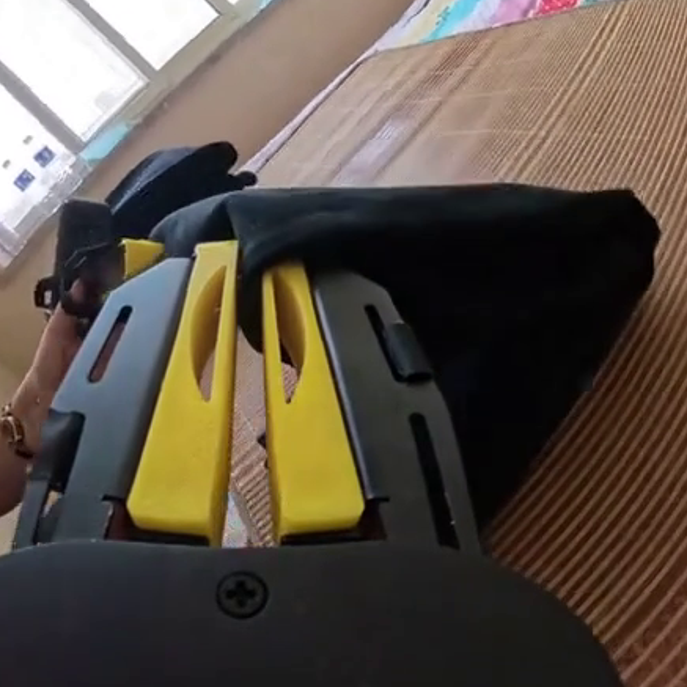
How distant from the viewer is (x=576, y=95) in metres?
0.44

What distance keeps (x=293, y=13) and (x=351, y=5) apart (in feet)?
0.86

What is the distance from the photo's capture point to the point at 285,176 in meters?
0.89

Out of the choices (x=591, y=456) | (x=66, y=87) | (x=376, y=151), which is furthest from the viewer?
(x=66, y=87)

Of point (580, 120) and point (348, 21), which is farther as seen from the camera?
point (348, 21)

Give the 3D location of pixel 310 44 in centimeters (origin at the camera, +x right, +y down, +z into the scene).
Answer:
(-7.8, -113.5, 143.7)

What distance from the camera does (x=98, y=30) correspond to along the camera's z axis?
1.22m

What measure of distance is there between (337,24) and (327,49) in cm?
11.8

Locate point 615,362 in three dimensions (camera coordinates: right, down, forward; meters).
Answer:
(0.176, 0.019, 0.266)

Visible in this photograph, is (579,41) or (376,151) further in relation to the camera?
(376,151)

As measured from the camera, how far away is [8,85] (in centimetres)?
114.7

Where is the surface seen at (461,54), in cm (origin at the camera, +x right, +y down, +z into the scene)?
(24.9, -51.6, 70.2)

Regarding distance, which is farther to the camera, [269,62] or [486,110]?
[269,62]

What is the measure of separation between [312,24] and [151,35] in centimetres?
66.1

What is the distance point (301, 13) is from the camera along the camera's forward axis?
1368 mm

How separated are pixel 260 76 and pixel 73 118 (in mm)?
775

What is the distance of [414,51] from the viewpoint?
2.821 feet

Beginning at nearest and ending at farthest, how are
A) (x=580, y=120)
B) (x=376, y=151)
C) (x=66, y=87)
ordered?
(x=580, y=120) → (x=376, y=151) → (x=66, y=87)

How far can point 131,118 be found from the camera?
132.0 centimetres

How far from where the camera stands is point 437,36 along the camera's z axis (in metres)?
0.82

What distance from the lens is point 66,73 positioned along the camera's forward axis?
1247 mm

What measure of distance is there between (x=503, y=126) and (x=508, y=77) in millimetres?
133

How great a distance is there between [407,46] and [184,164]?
62.6 cm
